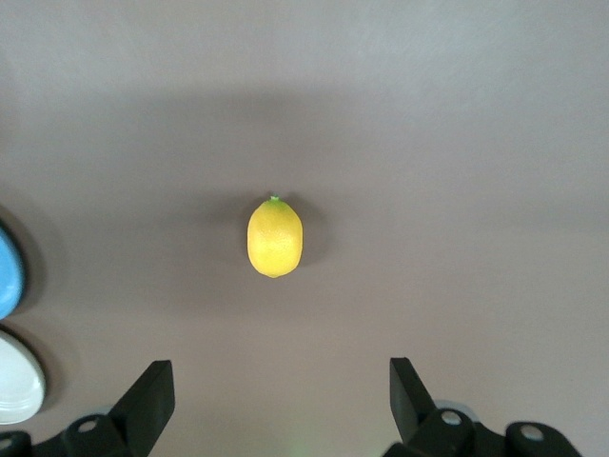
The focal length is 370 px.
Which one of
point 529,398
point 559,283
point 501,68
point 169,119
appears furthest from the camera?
point 529,398

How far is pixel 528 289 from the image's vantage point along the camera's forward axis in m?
0.441

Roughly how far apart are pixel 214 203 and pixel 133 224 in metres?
0.112

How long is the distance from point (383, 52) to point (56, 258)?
479mm

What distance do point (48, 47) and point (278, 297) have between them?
0.378 meters

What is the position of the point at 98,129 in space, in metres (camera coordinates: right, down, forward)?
(-0.236, -0.114, 0.413)

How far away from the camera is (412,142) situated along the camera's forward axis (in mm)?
387

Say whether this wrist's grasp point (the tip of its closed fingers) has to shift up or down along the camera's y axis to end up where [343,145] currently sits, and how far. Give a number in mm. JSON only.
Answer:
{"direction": "up", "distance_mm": 151}

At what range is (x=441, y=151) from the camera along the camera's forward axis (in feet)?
1.272

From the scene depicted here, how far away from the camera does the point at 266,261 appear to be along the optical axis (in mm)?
387

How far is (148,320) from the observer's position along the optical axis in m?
0.516

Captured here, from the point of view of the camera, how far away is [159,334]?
0.524 m

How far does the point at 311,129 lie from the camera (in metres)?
0.391

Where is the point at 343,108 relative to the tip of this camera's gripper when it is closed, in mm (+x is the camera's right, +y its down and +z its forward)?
(48, -186, 216)

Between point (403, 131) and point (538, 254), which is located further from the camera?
point (538, 254)

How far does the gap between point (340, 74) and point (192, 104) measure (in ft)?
0.521

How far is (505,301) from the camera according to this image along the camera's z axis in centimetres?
45.0

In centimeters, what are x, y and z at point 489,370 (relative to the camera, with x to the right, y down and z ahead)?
(24.7, 19.1, 49.5)

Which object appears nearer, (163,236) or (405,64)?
(405,64)

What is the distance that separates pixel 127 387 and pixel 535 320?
1.955 ft

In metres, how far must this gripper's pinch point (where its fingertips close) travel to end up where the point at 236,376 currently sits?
0.421

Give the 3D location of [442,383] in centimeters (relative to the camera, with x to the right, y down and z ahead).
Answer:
(18.9, 21.4, 51.1)

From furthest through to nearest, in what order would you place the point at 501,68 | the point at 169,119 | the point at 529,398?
the point at 529,398
the point at 169,119
the point at 501,68

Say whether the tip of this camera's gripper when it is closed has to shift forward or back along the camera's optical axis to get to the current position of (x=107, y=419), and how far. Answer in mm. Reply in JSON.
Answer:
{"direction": "back", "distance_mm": 56}

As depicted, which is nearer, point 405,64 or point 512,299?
point 405,64

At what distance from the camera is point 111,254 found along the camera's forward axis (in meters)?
0.479

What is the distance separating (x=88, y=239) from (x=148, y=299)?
4.31 inches
